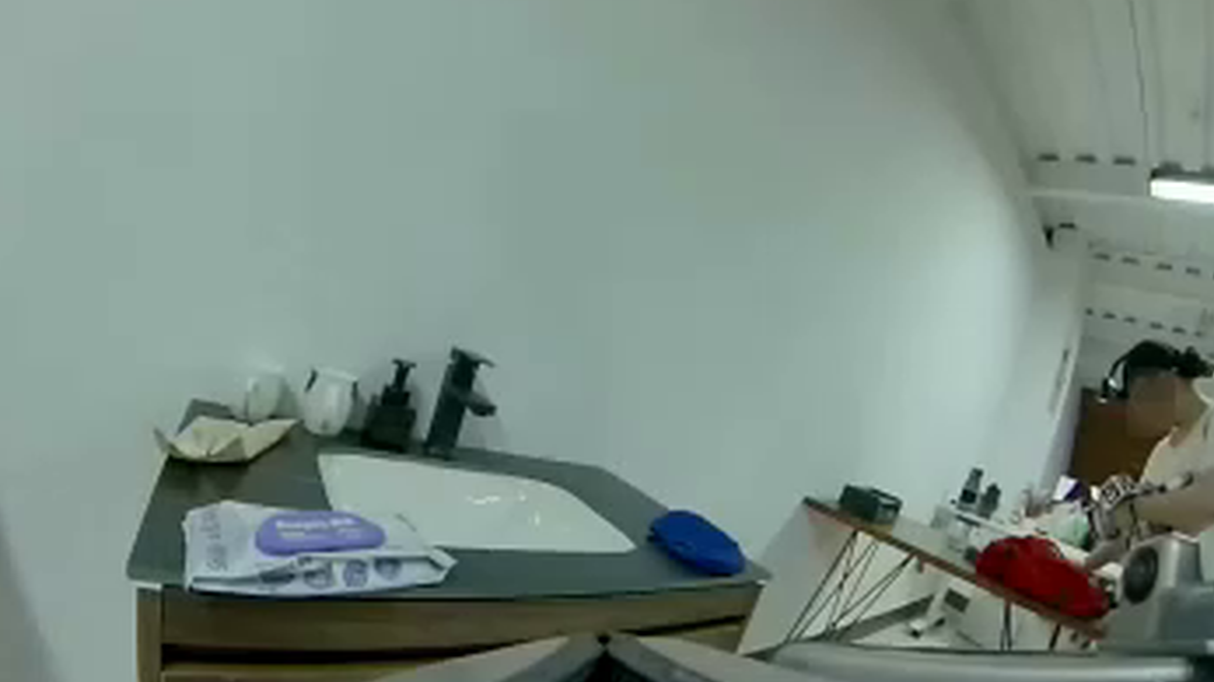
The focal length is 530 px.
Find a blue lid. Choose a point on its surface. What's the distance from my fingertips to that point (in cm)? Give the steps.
Where the fingertips would meet: at (626, 628), depth ≈ 11.0 cm
Blue lid: at (690, 536), depth ≈ 74.0 cm
Ahead = object depth − fingertip depth = 74.0 − 11.0 = 63.0 cm
Right of the fingertips ≈ 13.8 cm
Down from the fingertips ≈ 16.6 cm
Distance = √(ahead² + right² + down²) = √(63.0² + 13.8² + 16.6²) = 66.6 cm
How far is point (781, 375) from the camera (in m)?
1.432
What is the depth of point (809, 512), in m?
1.701
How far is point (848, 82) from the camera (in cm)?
136.2
